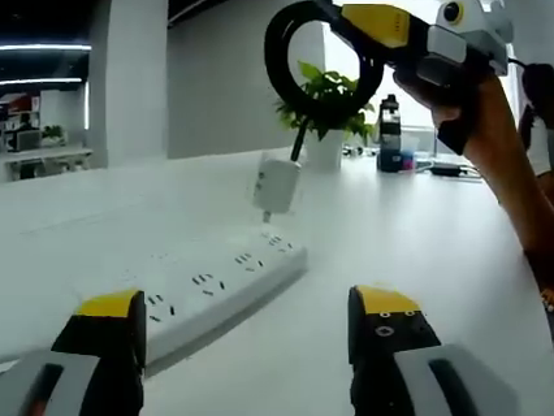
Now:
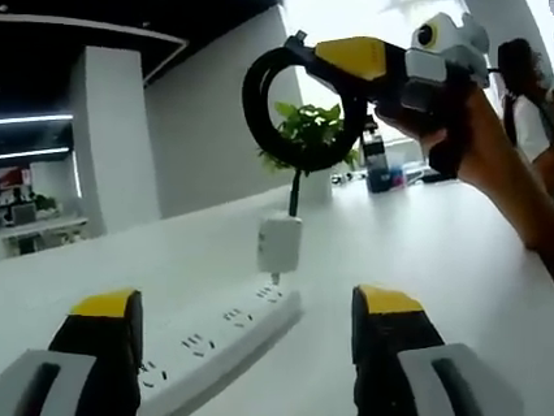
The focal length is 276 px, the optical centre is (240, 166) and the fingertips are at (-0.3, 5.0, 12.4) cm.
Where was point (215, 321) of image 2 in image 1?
[225, 262]
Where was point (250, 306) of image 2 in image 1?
[260, 252]
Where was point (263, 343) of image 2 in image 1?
[268, 292]
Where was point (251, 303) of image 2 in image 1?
[261, 249]
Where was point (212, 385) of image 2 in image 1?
[222, 323]
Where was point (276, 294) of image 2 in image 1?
[286, 245]
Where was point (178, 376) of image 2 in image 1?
[186, 314]
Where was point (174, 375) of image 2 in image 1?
[182, 312]
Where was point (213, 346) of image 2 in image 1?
[223, 287]
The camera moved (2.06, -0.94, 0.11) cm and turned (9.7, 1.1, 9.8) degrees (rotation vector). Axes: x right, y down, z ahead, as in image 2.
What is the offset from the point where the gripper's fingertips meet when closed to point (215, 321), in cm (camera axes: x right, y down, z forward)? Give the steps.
In image 1: (225, 262)
Lens distortion: too large to triangulate
Depth by eye ≈ 19.8 cm
Right of the camera ≈ -2.1 cm
Down from the camera ≈ 12.6 cm
From the fingertips = (right, down, depth) − fingertips = (-2.1, 12.6, 19.8) − (-0.3, 5.0, 12.4) = (-1.8, 7.6, 7.4) cm
Between the fingers? no
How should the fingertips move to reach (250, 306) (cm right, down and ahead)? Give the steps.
In image 1: (260, 252)
Lens distortion: noticeable, but triangulation still works here
Without the rotation = (260, 252) rotated by (-9.7, -1.1, -9.8) degrees = (275, 302)
Disparity in x = 275 − 250 = 25 px
Pixels from centre = 275 − 240 = 35 px
Depth = (focal length × move right − pixels from centre × move ahead) / disparity = (276 × 2.06 − 35 × 0.11) / 25 = (568.56 − 3.85) / 25 = 564.71 / 25 = 22.6 cm
Right of the camera ≈ 0.9 cm
Down from the camera ≈ 12.6 cm
From the fingertips = (right, down, depth) − fingertips = (0.9, 12.6, 22.6) − (-0.3, 5.0, 12.4) = (1.2, 7.6, 10.2) cm
Between the fingers? no
